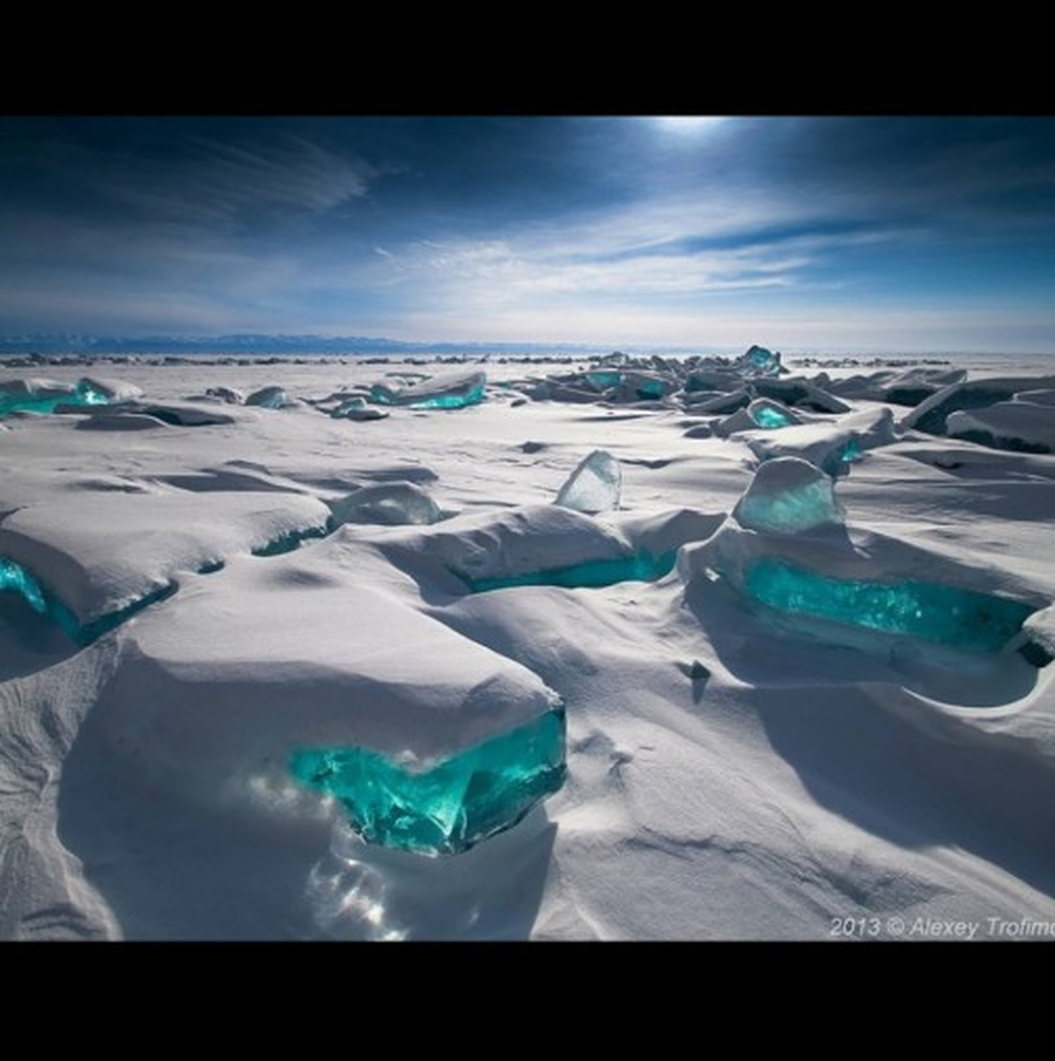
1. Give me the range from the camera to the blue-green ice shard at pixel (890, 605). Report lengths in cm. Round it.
Roughly 233 cm from the viewpoint.
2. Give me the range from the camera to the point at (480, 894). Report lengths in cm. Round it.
Roughly 140 cm from the viewpoint.
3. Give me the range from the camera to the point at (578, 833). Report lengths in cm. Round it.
Roughly 151 cm from the viewpoint.
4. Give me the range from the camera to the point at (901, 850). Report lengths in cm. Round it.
Roughly 151 cm from the viewpoint.
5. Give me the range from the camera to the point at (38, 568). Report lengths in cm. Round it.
Roughly 219 cm from the viewpoint.
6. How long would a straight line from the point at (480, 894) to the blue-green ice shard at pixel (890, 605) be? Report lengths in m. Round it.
1.71 m or so.
